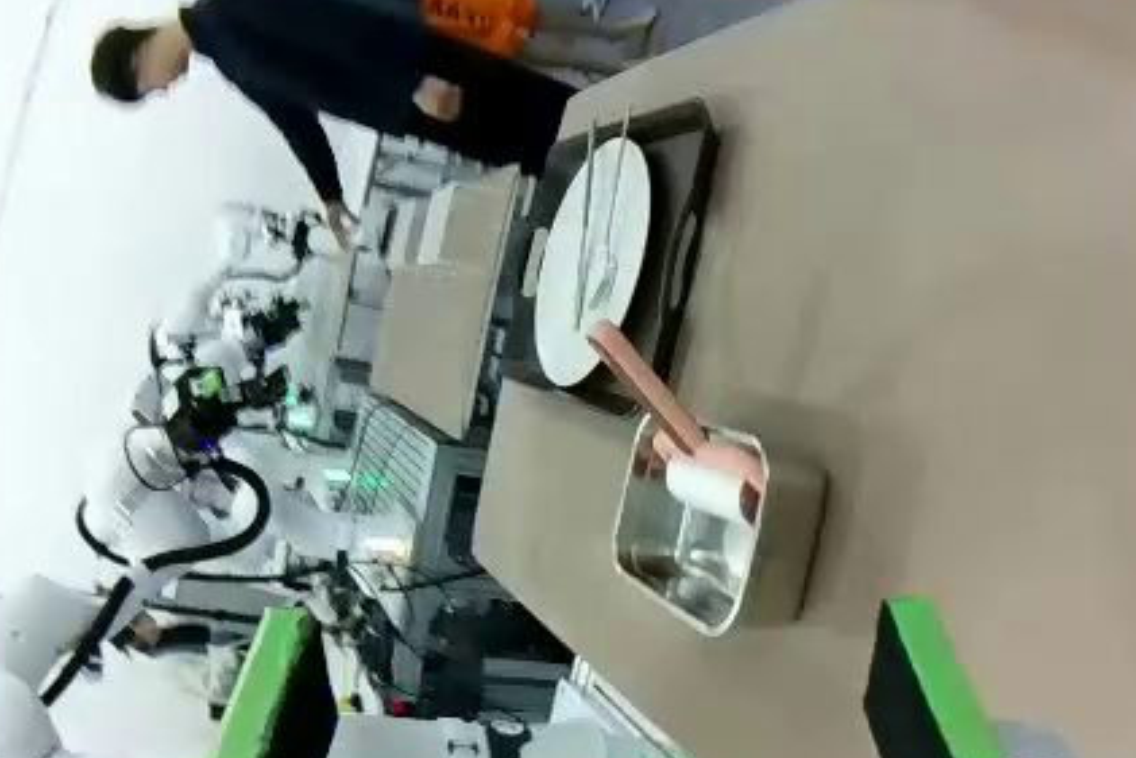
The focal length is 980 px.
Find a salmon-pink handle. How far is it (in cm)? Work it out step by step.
Position in the image: (605, 335)
Opposite edges: (594, 325), (698, 449)
Size in the image = sqrt((698 - 594)^2 + (449 - 325)^2) = 162 px
True size: about 10.6 cm
Distance from the camera = focal length * true size / size in the image = 980 * 10.6 / 162 = 64.1 cm
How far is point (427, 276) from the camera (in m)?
2.361
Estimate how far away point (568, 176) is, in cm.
113.8
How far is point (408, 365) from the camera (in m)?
2.442
